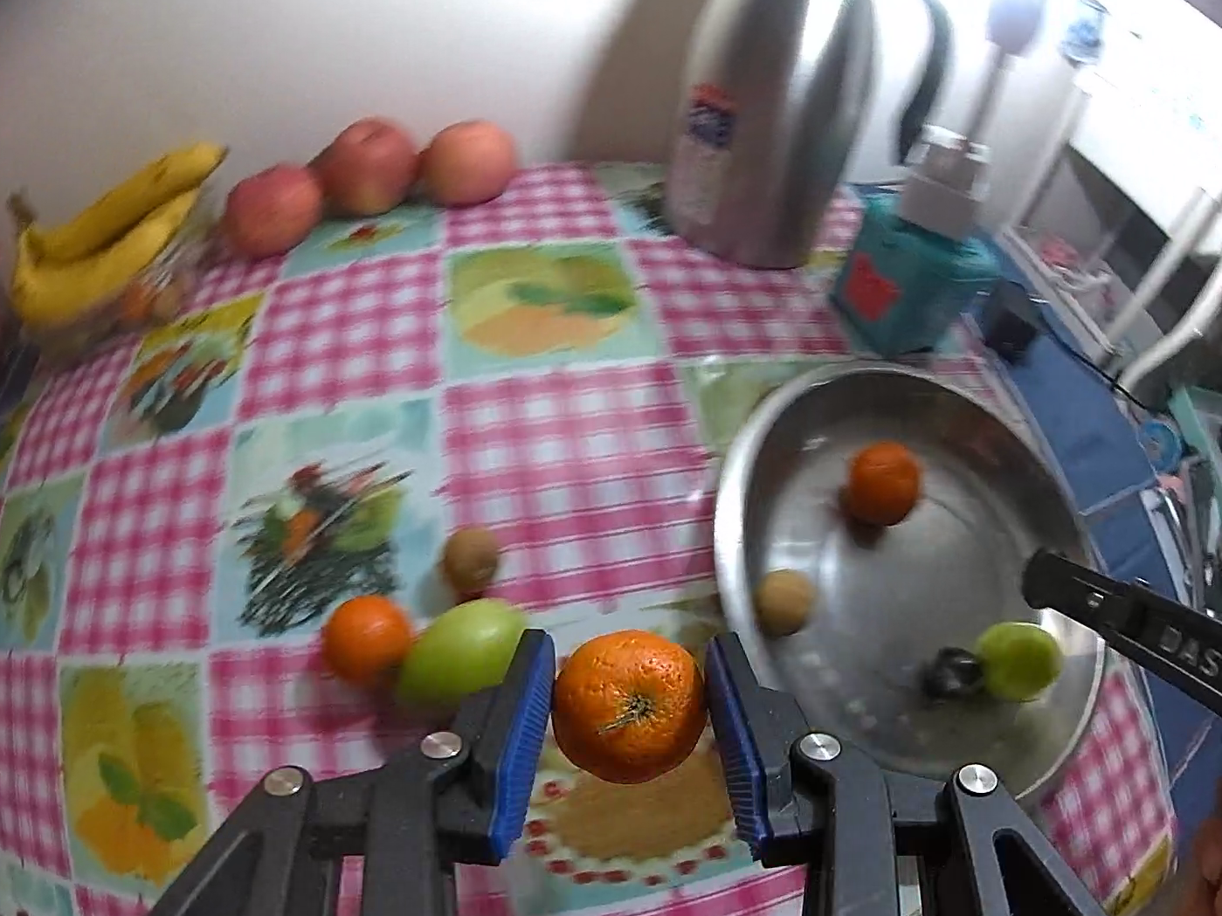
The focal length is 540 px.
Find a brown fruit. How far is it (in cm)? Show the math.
Position in the image: (472, 558)
Opposite edges: (442, 557), (498, 565)
Span in the image = √((498 - 442)² + (565 - 557)²) = 57 px
Actual span ≈ 2.2 cm
Distance from the camera = focal length × actual span / span in the image = 540 × 2.2 / 57 = 20.8 cm
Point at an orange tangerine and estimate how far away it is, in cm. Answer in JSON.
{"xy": [628, 705], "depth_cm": 10.1}
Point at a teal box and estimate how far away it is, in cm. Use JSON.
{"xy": [912, 281], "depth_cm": 26.3}
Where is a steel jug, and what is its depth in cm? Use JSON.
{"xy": [776, 90], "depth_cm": 23.5}
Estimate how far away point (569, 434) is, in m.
0.256
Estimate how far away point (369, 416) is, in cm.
24.9
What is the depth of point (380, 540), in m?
0.219
